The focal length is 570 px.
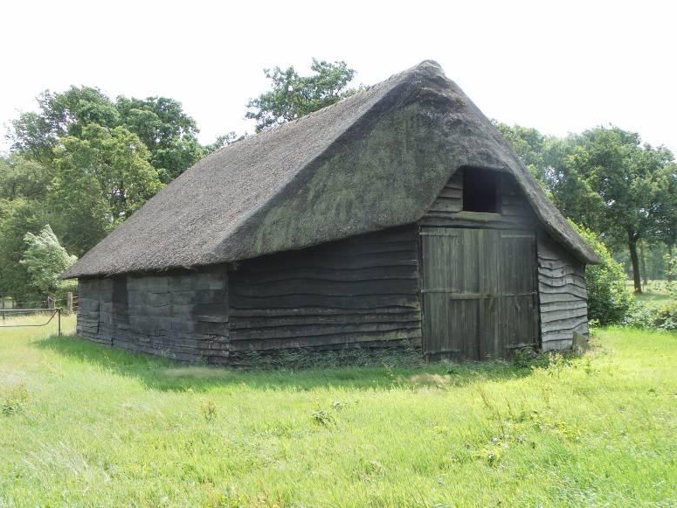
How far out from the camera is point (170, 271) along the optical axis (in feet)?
37.7

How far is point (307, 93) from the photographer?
3316 centimetres

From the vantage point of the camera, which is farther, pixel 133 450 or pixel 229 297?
pixel 229 297

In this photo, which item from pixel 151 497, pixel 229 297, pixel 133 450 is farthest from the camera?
pixel 229 297

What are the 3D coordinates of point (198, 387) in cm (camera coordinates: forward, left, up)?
(775, 191, -182)

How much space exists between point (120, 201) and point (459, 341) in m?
27.7

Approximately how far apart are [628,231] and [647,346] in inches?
1101

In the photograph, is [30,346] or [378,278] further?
[30,346]

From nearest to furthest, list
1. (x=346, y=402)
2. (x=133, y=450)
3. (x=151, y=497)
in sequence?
(x=151, y=497)
(x=133, y=450)
(x=346, y=402)

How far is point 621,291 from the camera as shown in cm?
1789

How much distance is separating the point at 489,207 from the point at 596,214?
26335 mm

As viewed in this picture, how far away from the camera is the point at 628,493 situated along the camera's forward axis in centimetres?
358

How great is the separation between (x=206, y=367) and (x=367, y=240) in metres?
3.57

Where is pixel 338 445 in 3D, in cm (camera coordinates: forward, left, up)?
(489, 0, -165)

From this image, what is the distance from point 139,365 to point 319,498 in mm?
7608

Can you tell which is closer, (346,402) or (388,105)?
(346,402)

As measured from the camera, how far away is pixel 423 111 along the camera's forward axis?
10.9m

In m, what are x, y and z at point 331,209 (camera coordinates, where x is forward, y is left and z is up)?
(9.67, 0.12, 0.76)

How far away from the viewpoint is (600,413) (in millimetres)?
5539

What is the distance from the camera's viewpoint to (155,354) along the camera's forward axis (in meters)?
12.2

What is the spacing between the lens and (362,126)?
1067 cm

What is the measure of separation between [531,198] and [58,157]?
3487 centimetres

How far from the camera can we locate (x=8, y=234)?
3588cm
